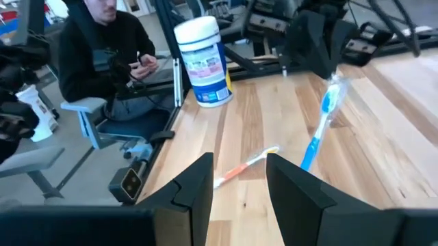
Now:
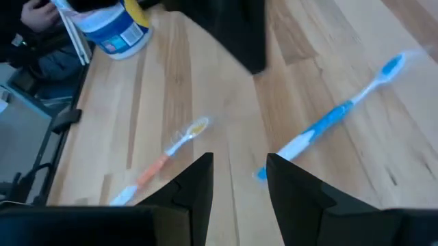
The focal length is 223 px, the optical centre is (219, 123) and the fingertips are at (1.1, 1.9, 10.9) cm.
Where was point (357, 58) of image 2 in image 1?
[378, 131]
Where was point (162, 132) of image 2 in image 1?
[241, 151]
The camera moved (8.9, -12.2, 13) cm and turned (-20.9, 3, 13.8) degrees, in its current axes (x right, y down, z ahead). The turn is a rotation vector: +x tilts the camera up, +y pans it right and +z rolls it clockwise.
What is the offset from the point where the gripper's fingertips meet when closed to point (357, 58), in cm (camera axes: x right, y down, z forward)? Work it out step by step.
In image 1: (378, 131)
Lens distortion: small
Corrected for the turn = (378, 131) rotated by (20.9, -3, -13.8) degrees = (361, 9)
Parallax in y = 9 - 58 = -49 px
Pixels from centre = 9 - 123 = -114 px
Depth = (focal length * move down - pixels from centre * move ahead) / parallax = (223 * (-12.2) - (-114) * 13) / (-49) = (-2720.6 - (-1482)) / (-49) = -1238.6 / (-49) = 25.3 cm
Right of the camera ≈ 15.9 cm
Down from the camera ≈ -7.5 cm
Offset = (right, down, depth) - fingertips = (15.9, -7.5, 25.3) - (1.1, 1.9, 10.9) = (14.8, -9.4, 14.4) cm
Between the fingers? no
